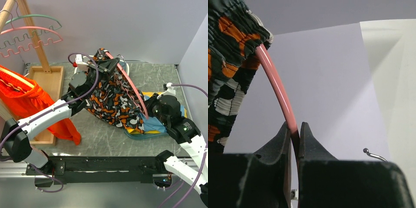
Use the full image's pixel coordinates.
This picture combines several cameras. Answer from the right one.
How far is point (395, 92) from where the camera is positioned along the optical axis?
0.878 m

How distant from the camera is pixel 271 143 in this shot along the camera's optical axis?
0.093m

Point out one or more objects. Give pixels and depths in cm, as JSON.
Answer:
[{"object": "metal hook", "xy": [374, 155], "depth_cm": 75.0}, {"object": "pink rod", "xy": [277, 86], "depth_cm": 10.0}]

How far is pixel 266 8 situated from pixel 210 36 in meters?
0.584

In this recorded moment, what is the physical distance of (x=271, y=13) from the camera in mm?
608

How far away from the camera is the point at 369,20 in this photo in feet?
2.598

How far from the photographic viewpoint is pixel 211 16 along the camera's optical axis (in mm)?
85

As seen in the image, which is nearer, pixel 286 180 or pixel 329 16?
pixel 286 180

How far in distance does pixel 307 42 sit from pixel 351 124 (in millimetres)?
414

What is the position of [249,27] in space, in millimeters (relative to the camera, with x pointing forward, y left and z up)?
(92, 35, 42)

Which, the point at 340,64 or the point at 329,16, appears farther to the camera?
the point at 340,64

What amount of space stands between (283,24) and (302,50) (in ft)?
0.444

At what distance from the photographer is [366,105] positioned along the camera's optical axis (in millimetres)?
779

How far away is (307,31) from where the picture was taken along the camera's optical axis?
76.9 cm

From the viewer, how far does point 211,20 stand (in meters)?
0.085

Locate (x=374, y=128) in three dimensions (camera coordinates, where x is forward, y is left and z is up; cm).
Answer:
(77.1, -27.9, -11.2)

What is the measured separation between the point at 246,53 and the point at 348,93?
2.308ft

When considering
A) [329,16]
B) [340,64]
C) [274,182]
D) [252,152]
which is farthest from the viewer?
[340,64]
